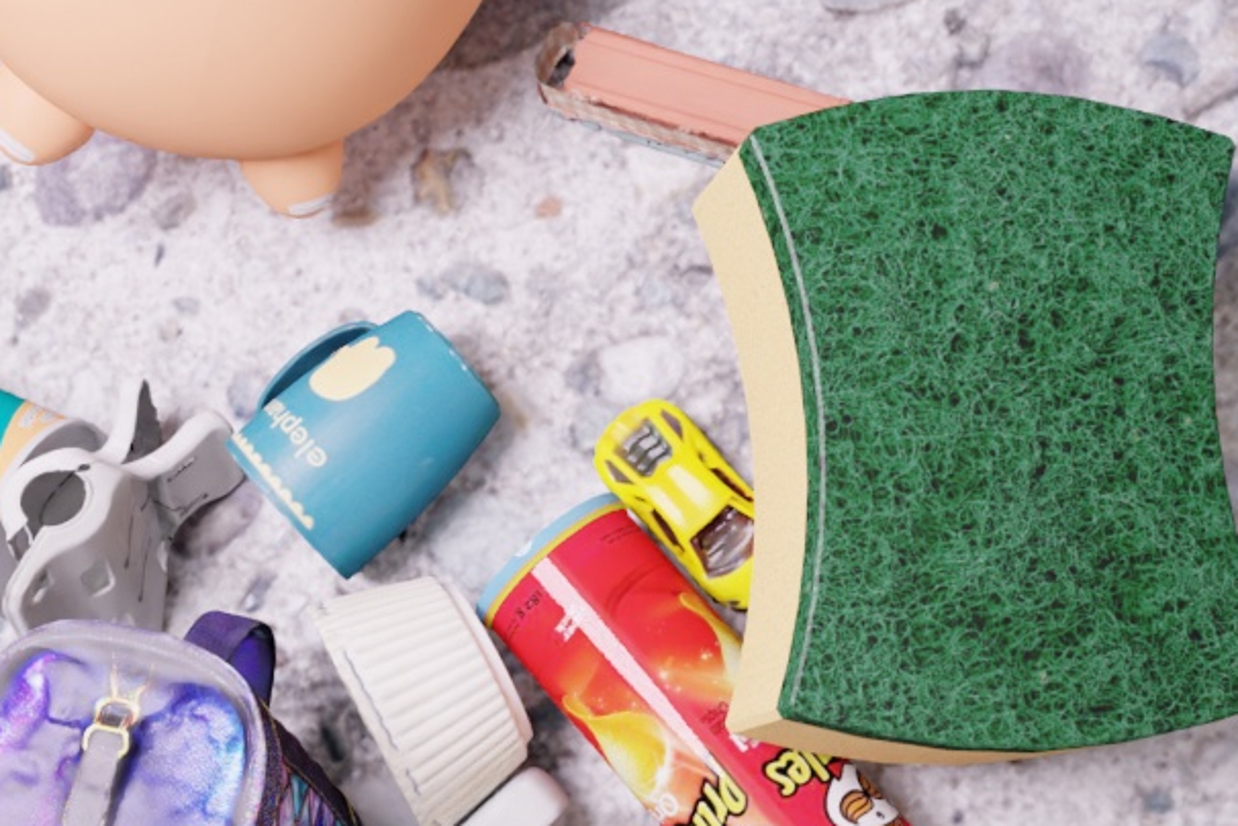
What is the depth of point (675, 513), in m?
0.806
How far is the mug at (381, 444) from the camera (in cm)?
84.5
